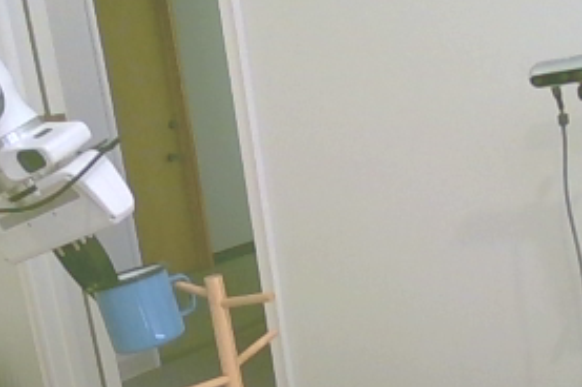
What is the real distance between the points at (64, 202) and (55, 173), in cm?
4.1
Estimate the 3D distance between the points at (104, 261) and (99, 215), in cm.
8.5
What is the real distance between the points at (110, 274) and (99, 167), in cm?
13.6
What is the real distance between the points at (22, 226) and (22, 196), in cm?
5.4
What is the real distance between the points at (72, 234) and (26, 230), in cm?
6.4
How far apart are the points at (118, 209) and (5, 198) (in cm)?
14.3
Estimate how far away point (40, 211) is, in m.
0.864
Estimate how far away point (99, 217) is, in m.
0.831
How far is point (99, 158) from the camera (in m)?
0.825
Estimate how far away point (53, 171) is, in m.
0.809
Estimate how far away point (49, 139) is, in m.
0.803
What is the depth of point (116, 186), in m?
0.829
